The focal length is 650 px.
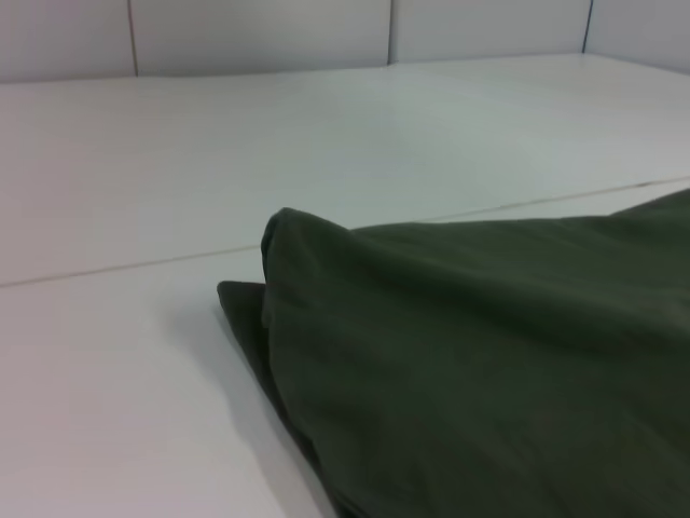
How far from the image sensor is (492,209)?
1.622 ft

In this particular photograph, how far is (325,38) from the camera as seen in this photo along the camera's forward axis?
100.5 cm

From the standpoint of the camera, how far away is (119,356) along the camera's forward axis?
0.312 metres

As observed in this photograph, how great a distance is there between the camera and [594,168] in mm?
594

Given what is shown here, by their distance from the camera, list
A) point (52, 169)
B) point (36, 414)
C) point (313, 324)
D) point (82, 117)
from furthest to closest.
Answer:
point (82, 117) → point (52, 169) → point (313, 324) → point (36, 414)

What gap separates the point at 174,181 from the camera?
538mm

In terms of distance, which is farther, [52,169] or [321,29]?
[321,29]

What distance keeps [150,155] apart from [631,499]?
49.5 centimetres

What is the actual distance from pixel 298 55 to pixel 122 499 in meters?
0.865

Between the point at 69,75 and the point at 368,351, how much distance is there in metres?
0.767

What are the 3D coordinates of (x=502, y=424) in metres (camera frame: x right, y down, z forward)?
(0.066, 0.065, 0.265)

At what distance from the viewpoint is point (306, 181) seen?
54.5 cm

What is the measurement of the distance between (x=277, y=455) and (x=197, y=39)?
31.76 inches

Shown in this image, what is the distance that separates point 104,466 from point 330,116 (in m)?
0.571

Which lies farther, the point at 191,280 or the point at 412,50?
the point at 412,50

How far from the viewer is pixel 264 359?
1.007 ft

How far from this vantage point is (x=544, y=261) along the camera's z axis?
406mm

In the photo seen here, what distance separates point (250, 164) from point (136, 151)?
11.4 centimetres

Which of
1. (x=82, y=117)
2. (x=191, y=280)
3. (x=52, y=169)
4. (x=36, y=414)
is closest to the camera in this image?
(x=36, y=414)

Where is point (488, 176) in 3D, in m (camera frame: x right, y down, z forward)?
(0.130, -0.075, 0.567)

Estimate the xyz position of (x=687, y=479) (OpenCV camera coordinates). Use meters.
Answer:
(0.128, 0.079, 0.243)

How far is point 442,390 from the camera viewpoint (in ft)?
0.921

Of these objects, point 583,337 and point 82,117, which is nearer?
point 583,337
